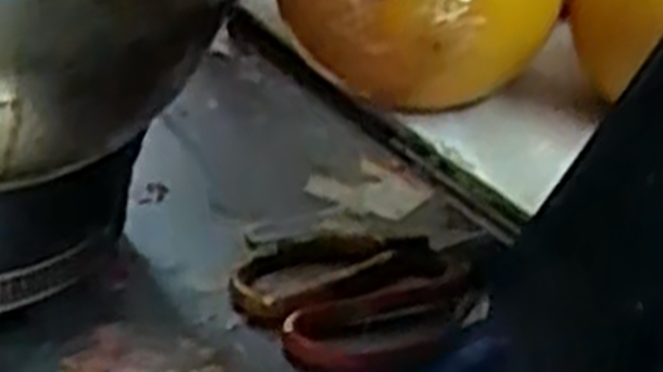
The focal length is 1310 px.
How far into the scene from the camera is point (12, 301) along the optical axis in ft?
1.809

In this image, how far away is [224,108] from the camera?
2.556 feet

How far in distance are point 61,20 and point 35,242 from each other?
119mm

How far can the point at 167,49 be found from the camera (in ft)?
1.623

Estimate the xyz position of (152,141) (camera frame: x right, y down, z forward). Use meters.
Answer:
(-0.096, -0.024, 0.705)

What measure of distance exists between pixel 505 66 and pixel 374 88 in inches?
1.87

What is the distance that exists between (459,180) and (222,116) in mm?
345

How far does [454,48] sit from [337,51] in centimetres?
4.4

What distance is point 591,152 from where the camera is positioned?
15.63 inches

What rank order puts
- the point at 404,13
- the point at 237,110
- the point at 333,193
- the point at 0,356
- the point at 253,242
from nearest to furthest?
the point at 404,13, the point at 0,356, the point at 253,242, the point at 333,193, the point at 237,110

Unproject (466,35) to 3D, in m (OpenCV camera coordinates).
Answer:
(0.046, -0.051, 0.449)

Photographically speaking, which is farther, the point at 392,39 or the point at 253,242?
the point at 253,242

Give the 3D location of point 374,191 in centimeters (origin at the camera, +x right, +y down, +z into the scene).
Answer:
(2.3, 0.3, 71.2)

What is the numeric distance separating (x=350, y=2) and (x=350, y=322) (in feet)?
0.599

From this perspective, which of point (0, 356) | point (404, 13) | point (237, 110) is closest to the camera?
point (404, 13)

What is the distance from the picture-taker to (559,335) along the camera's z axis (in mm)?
391

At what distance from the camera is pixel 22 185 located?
1.649 ft

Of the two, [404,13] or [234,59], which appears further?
[234,59]

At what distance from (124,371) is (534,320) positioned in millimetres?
210

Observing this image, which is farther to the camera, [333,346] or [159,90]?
[333,346]

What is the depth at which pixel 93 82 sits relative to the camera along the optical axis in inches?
18.99

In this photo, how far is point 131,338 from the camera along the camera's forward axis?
0.563 m

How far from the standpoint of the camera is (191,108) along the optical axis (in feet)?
2.470
